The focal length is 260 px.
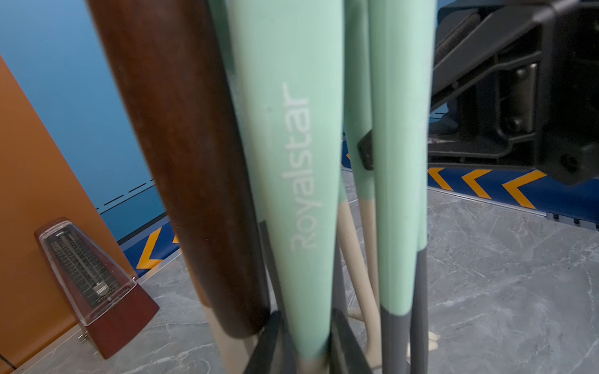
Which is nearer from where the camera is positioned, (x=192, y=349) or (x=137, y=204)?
(x=192, y=349)

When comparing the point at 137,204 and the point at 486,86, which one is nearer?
the point at 486,86

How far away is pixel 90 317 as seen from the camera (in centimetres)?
40.6

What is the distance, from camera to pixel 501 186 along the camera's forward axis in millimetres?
588

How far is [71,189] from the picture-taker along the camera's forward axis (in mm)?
463

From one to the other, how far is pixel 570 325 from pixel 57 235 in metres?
0.694

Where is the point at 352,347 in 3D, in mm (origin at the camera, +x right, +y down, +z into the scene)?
(14, 40, 71)

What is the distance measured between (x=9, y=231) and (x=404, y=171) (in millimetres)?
590

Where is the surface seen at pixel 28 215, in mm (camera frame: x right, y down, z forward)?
(-426, 42, 430)

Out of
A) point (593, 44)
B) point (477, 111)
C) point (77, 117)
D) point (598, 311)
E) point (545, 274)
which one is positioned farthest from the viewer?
point (77, 117)

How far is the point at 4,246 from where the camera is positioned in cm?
41.9

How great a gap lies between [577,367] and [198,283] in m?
0.460

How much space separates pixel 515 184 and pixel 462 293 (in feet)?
1.059

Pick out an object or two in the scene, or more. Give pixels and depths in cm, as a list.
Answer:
- dark brown wooden handle [167,106]: 5.2 cm

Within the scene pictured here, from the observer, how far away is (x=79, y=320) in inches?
15.77

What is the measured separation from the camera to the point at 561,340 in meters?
0.331

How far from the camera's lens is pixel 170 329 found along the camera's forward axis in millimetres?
448

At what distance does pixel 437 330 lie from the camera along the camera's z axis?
1.211 ft
